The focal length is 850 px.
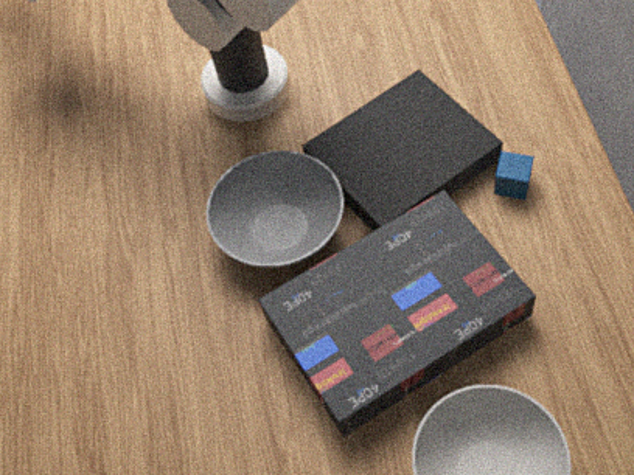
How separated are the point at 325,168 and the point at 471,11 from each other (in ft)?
1.326

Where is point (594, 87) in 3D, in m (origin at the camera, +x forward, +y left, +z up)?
(1.972, -0.655, 0.354)

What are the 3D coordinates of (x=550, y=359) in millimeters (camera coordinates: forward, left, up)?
(1015, -284, -148)

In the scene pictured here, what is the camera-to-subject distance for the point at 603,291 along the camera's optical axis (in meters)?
1.054

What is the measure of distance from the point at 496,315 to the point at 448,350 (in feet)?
0.238

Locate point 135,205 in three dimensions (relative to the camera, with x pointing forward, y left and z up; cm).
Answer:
(120.8, 25.5, 4.5)

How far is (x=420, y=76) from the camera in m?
1.221

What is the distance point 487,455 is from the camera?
0.960 m

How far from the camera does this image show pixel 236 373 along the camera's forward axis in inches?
41.53

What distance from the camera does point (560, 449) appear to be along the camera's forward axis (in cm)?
91.6

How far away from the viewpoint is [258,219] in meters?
1.166

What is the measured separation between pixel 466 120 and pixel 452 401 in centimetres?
41.3

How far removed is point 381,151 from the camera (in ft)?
3.803

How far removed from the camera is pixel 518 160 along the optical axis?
3.673 ft

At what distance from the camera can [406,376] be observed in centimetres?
96.7
